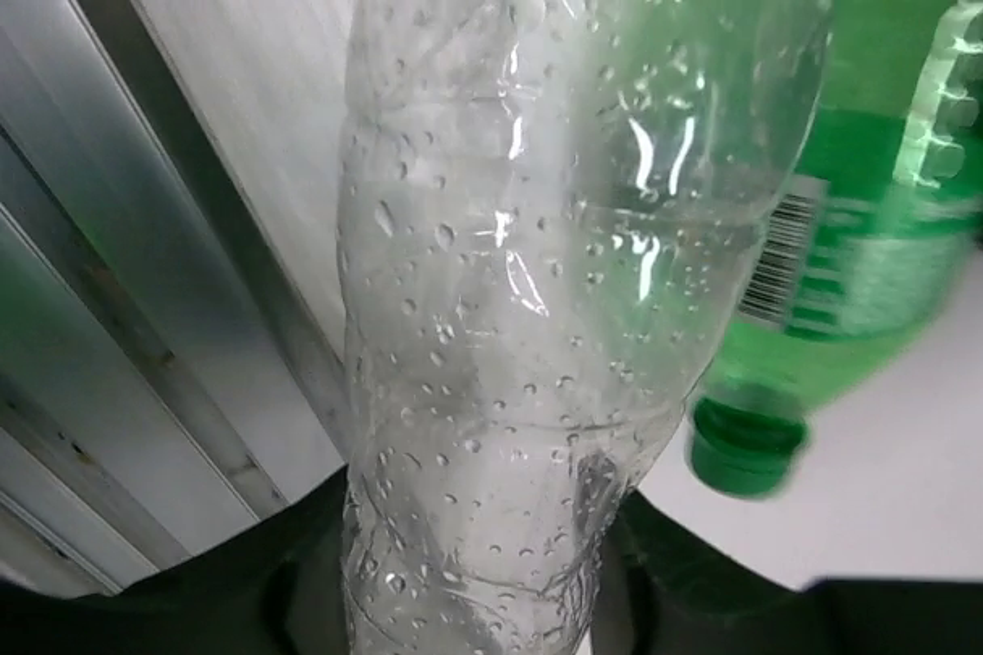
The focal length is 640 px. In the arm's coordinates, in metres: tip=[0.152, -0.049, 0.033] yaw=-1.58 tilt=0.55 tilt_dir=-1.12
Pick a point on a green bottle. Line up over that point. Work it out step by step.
Green bottle: at (893, 190)
Where the gripper would land: (482, 465)
Gap right in the image ≈ 0.063 m
Gap up in the image ≈ 0.066 m
Image right, in the arm's axes = (cos(yaw), sin(yaw)) = (cos(-1.58), sin(-1.58)) = (-0.009, -1.000)
Image up, in the arm's axes = (-sin(yaw), cos(yaw)) = (1.000, -0.009)
Move = gap right × image right + gap up × image up = 0.063 × (-0.009, -1.000) + 0.066 × (1.000, -0.009) = (0.065, -0.064) m
Goal = tip + move = (0.152, -0.049) + (0.065, -0.064) = (0.217, -0.113) m
Length of the move = √(0.065² + (-0.064)²) = 0.091 m
Lined up before the move (within 0.02 m)? 0.091 ≥ 0.02, so no
